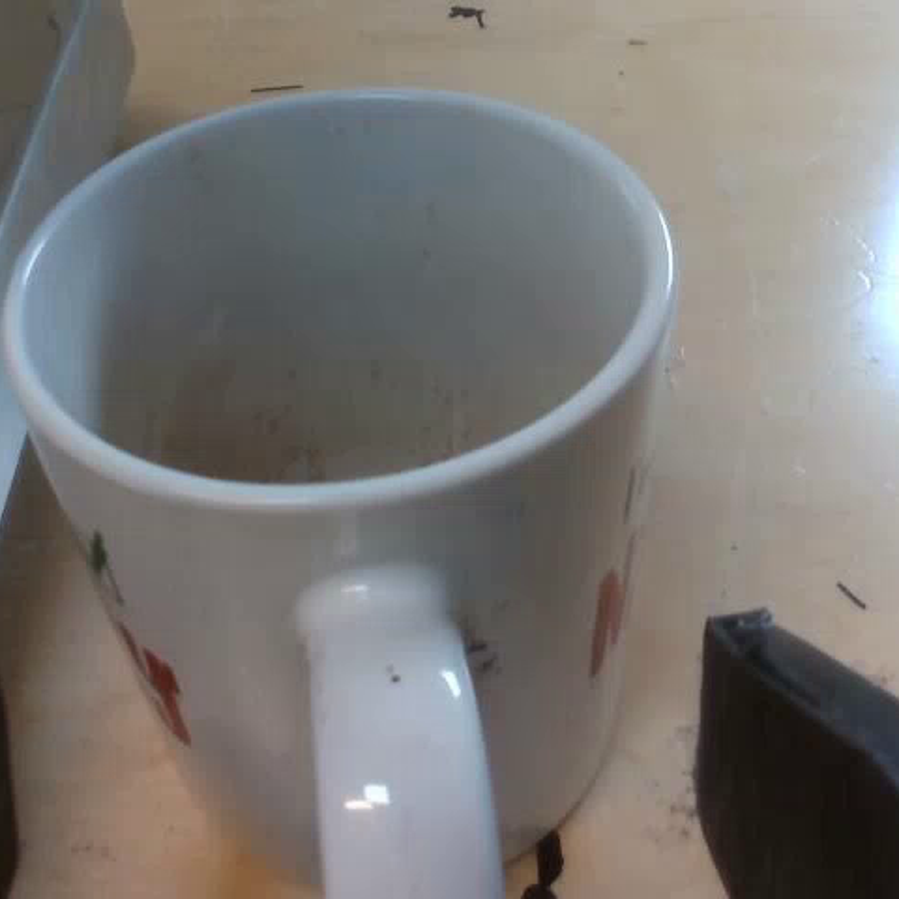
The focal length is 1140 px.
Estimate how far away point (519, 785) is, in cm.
16.7
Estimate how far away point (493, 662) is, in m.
0.14
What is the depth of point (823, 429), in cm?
24.4
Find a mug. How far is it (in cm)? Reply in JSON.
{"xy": [336, 338], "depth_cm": 19.4}
